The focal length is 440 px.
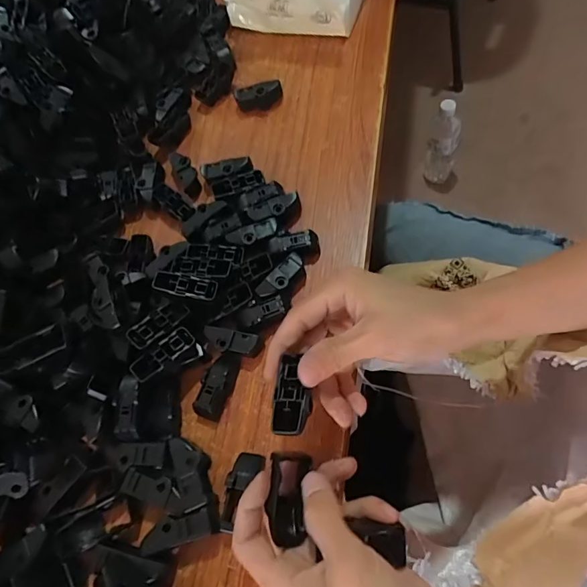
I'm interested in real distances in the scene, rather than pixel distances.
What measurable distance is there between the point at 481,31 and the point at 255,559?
4.460 ft

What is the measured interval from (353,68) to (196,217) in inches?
8.76

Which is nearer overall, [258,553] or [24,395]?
[258,553]

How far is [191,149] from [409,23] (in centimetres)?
88.5

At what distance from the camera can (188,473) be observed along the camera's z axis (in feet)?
0.95

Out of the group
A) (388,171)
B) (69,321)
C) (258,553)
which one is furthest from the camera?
(388,171)

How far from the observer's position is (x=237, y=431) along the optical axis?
0.32m

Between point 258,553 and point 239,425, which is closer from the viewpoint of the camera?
point 258,553

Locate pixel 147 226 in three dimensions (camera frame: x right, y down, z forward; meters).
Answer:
(-0.134, -0.061, 0.411)

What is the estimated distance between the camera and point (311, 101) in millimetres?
435

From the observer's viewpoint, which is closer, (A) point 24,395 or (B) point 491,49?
(A) point 24,395

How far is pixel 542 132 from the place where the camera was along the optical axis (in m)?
1.15

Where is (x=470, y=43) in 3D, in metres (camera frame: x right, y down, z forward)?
(0.476, -0.670, 1.176)

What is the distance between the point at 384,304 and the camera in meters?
0.25

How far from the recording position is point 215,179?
15.56 inches

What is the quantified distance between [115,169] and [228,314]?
19.8 cm

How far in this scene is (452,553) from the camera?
40.2 cm

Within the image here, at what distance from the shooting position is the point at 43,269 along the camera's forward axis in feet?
1.21

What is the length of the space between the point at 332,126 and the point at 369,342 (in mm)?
252

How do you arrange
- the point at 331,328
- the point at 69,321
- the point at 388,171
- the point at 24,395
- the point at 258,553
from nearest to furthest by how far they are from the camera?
the point at 258,553, the point at 331,328, the point at 24,395, the point at 69,321, the point at 388,171

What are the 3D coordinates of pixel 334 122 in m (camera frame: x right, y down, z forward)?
(0.039, -0.161, 0.417)

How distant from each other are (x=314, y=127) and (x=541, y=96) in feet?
3.37

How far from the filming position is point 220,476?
30.9cm
